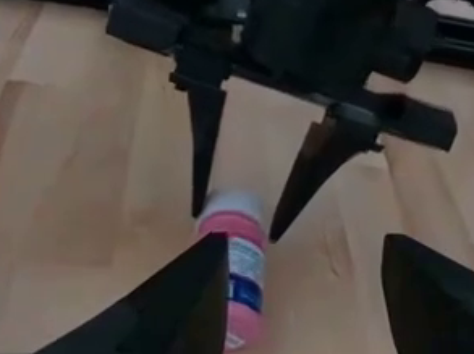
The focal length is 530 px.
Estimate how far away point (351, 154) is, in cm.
26.9
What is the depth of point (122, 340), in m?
0.062
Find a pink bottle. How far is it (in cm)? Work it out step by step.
Pixel: (233, 215)
Edges: (226, 191), (245, 345)
Size in the image = √((245 - 226)² + (345 - 191)²) = 155 px
Physical size ≈ 8.3 cm
Depth = focal length · physical size / size in the image = 530 · 8.3 / 155 = 28.4 cm
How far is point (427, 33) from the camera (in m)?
0.219
